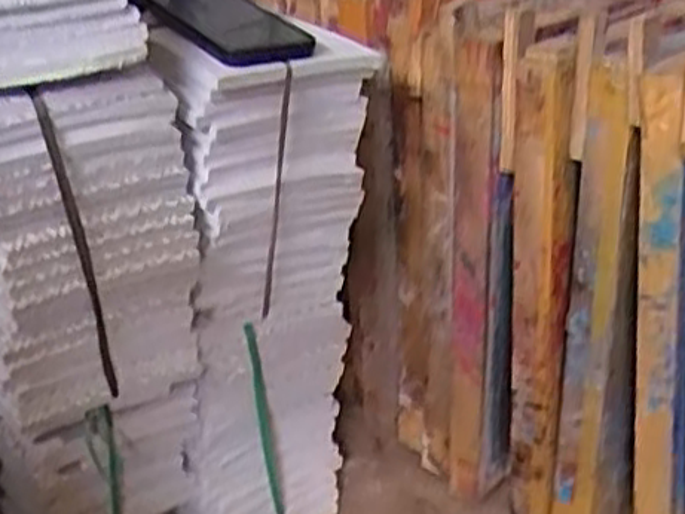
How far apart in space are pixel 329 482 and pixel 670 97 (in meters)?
0.475

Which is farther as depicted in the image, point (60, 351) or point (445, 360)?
point (445, 360)

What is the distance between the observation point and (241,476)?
854 mm

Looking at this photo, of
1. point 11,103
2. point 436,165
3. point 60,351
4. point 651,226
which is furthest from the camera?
point 436,165

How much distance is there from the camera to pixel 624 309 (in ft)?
2.721

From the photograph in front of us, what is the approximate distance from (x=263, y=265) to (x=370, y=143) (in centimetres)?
21.0

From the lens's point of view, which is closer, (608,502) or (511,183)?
(511,183)

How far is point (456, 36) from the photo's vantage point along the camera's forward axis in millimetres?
794

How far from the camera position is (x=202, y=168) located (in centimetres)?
71.9

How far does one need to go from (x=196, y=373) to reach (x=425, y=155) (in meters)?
0.280

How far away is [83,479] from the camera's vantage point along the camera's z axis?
0.753 meters

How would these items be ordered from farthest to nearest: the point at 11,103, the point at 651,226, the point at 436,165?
the point at 436,165 → the point at 651,226 → the point at 11,103

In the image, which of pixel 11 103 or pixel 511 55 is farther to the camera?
pixel 511 55

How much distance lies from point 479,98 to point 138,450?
0.404 m

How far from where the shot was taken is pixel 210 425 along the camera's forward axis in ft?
2.687

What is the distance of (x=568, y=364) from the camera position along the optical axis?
2.807 feet

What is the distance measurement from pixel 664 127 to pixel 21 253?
473 millimetres

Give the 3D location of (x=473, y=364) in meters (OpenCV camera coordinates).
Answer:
(0.123, 0.101, 0.916)

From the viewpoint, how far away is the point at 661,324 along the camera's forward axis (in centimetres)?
78.3

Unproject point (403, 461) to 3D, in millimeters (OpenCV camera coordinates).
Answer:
(64, 215, 1024)

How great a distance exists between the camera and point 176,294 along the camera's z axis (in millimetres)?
740

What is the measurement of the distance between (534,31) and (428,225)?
208 millimetres

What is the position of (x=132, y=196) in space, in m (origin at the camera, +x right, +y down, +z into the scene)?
(-0.151, -0.043, 0.692)
